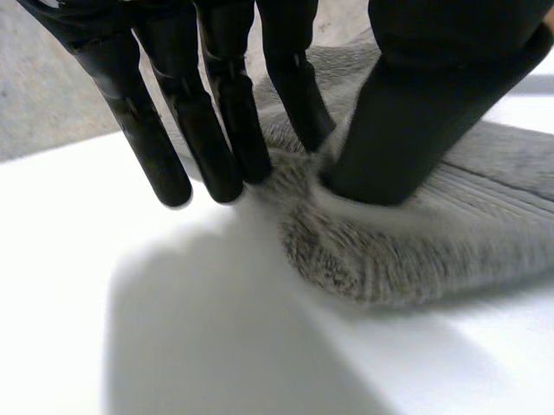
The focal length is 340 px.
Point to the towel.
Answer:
(416, 233)

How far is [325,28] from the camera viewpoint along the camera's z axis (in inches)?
29.94

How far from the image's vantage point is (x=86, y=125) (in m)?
0.603

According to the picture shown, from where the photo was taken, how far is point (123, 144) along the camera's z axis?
0.573m

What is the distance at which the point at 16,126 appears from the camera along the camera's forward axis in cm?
55.8

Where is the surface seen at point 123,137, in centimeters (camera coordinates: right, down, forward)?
(-27.4, -13.0, 59.9)

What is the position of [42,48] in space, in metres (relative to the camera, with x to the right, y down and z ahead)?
(-0.378, -0.261, 0.542)

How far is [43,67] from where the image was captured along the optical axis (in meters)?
0.549

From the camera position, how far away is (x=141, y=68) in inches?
24.32

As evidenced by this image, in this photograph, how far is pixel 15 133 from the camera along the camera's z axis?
559mm

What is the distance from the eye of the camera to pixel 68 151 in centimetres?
56.2
